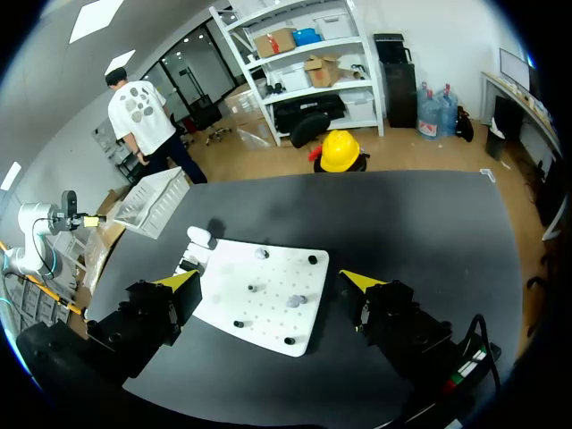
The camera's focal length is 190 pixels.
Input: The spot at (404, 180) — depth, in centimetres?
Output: roughly 30.0 cm
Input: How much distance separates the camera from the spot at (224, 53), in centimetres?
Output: roughly 268.4 cm
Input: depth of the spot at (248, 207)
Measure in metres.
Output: roughly 0.414 m
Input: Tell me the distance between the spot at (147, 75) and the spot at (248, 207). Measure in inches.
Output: roughly 196.3 in
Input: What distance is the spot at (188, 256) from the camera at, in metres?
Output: roughly 0.373 m
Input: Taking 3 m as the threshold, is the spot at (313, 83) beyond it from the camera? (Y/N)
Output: N
